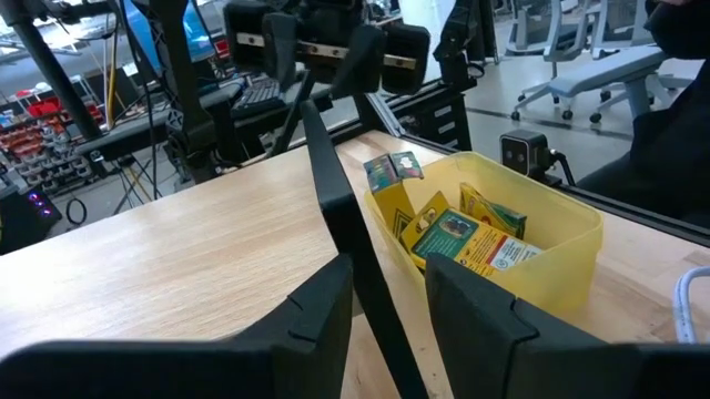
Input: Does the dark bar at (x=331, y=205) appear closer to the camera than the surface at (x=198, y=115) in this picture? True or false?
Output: true
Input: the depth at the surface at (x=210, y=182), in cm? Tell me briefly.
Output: Measured from the camera, the surface at (x=210, y=182) is 74.6 cm away.
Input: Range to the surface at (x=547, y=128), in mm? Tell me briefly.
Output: Along the camera's viewing axis, the surface at (x=547, y=128) is 2351 mm out.
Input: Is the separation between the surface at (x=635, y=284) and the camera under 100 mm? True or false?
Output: false
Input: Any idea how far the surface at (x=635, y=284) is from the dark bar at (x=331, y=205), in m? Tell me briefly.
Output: The straight-line distance between the surface at (x=635, y=284) and the dark bar at (x=331, y=205) is 0.262 m.
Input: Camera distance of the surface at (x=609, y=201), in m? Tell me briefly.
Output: The surface at (x=609, y=201) is at a depth of 0.333 m.
